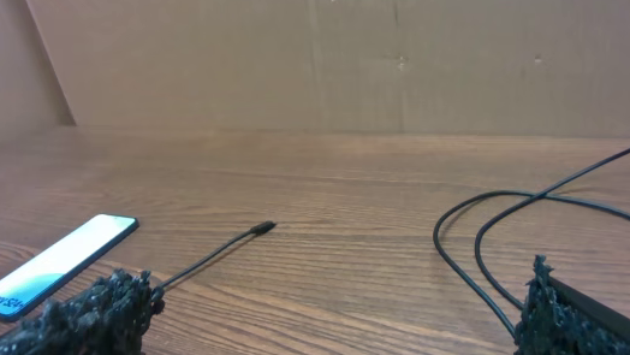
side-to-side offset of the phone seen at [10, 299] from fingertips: 32.8 cm left
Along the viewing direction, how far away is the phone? 38.4 cm
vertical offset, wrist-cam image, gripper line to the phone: 22.2 cm down
